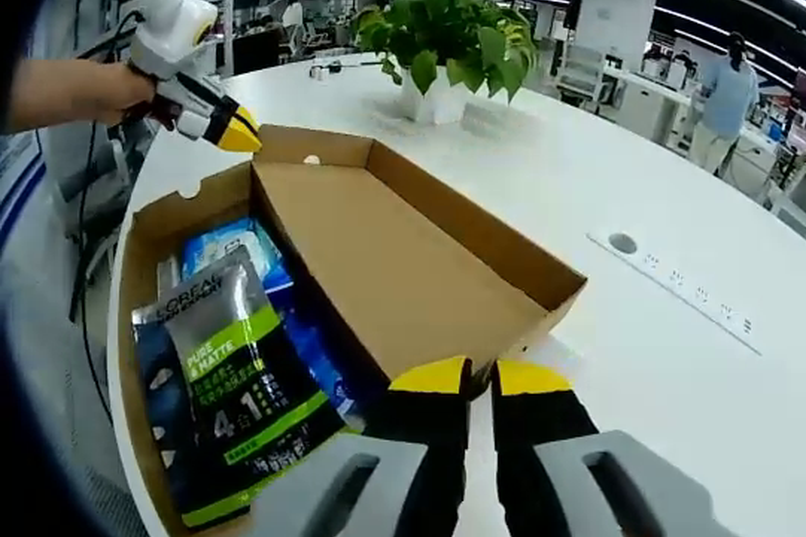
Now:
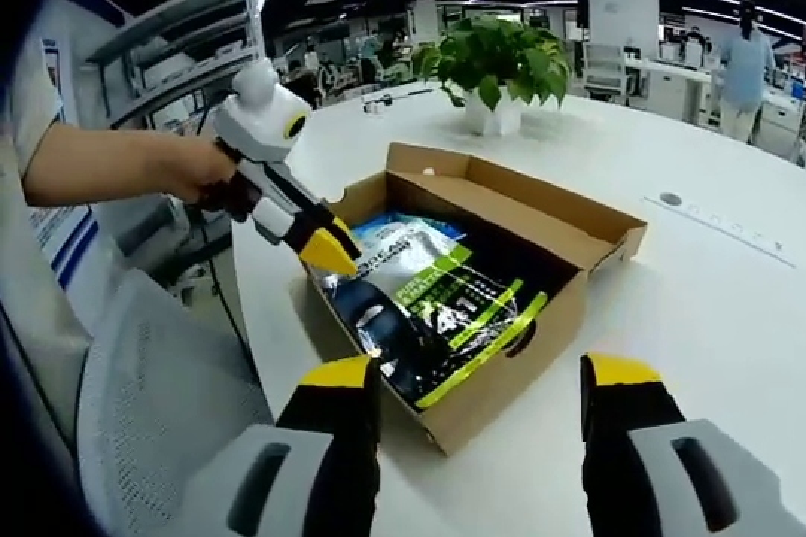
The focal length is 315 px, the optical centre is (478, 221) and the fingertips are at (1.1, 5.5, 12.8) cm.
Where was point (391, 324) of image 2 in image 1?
[174, 401]
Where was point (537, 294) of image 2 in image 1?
[333, 429]
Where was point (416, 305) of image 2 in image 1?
[201, 385]
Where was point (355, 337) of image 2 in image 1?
[145, 402]
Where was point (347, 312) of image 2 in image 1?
[146, 364]
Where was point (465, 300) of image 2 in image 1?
[250, 400]
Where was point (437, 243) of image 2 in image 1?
[243, 296]
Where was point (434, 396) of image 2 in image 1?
[201, 516]
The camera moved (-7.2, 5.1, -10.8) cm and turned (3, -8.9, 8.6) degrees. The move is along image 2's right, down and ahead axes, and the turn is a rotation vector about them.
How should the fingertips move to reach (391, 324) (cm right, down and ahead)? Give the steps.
Match in image 1: (174, 401)
Lens distortion: too large to triangulate
Estimated depth: about 21.4 cm
Right of the camera: about -6.3 cm
Down from the camera: about 7.5 cm
From the fingertips = (right, down, depth) - fingertips = (-6.3, 7.5, 21.4) - (1.1, 5.5, 12.8) = (-7.4, 2.0, 8.6) cm
Would closing now pinch that exact spot? no
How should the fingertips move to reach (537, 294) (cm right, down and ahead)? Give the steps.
Match in image 1: (333, 429)
Lens distortion: too large to triangulate
Estimated depth: about 22.0 cm
Right of the camera: about 4.2 cm
Down from the camera: about 5.3 cm
From the fingertips = (right, down, depth) - fingertips = (4.2, 5.3, 22.0) - (1.1, 5.5, 12.8) = (3.1, -0.2, 9.2) cm
Would closing now pinch that exact spot? no
